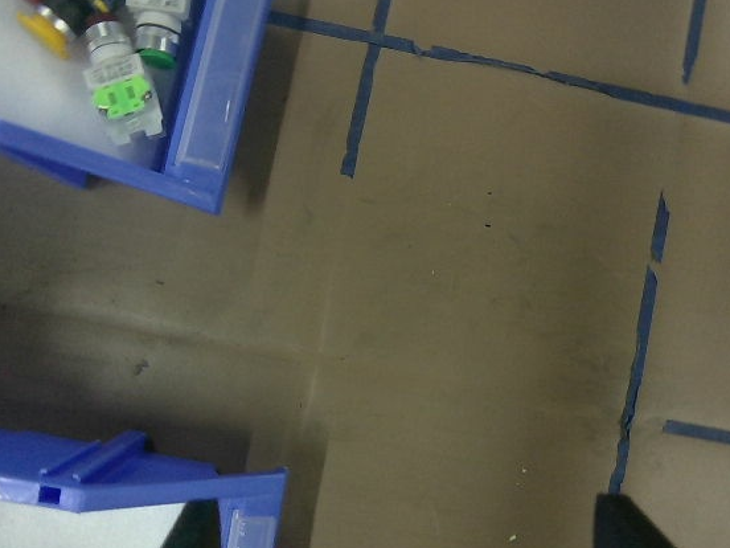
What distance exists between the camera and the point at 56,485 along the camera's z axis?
27.6 cm

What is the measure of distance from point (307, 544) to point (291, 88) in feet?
1.076

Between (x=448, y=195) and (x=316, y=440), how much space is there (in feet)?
0.659

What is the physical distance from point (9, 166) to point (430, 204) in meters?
0.301

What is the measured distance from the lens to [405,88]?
450mm

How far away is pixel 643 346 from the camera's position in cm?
44.8

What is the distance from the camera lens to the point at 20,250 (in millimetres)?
431

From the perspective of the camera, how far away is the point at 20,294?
1.410 ft

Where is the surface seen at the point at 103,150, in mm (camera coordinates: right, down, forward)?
(-177, -84, 417)

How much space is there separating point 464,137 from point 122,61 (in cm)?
23.6

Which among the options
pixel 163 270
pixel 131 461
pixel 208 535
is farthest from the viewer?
pixel 163 270

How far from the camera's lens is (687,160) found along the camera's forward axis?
0.457 metres

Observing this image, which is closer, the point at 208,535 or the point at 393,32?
the point at 208,535

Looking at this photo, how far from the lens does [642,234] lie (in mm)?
453

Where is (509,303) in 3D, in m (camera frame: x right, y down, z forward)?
(0.105, 0.022, 0.445)

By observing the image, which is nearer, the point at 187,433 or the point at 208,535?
the point at 208,535

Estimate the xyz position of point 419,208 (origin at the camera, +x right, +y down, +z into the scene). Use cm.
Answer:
(4.0, -4.8, 44.6)

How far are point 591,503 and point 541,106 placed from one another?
11.51 inches

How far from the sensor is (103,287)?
0.433 m

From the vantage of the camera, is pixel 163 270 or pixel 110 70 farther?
pixel 163 270

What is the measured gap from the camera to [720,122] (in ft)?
1.510

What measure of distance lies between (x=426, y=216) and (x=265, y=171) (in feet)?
0.397

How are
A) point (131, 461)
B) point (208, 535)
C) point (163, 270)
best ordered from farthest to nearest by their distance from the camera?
1. point (163, 270)
2. point (131, 461)
3. point (208, 535)
